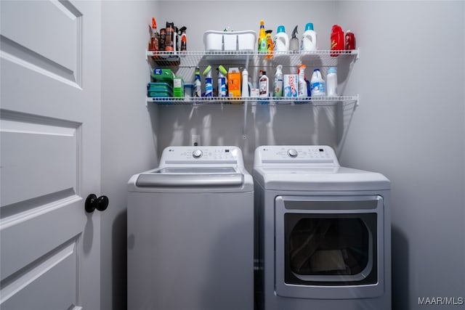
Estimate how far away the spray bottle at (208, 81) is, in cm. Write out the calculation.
Edges: (207, 65), (209, 97)
Real span ≈ 25.9 cm
Apparent span = √((209 − 207)² + (97 − 65)²) = 32 px
Focal length ≈ 190 px
Depth = focal length × real span ÷ apparent span = 190 × 25.9 ÷ 32 = 153.8 cm
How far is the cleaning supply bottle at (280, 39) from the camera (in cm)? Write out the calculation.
Edges: (280, 24), (281, 52)
Real span ≈ 22.9 cm
Apparent span = √((281 − 280)² + (52 − 24)²) = 28 px
Depth = focal length × real span ÷ apparent span = 190 × 22.9 ÷ 28 = 155.4 cm
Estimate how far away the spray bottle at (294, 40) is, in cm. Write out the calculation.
Edges: (295, 25), (295, 51)
Real span ≈ 22.4 cm
Apparent span = 51 − 25 = 26 px
Depth = focal length × real span ÷ apparent span = 190 × 22.4 ÷ 26 = 163.7 cm
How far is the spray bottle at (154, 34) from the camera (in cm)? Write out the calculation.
Edges: (153, 16), (153, 52)
Real span ≈ 28.6 cm
Apparent span = 52 − 16 = 36 px
Depth = focal length × real span ÷ apparent span = 190 × 28.6 ÷ 36 = 150.9 cm
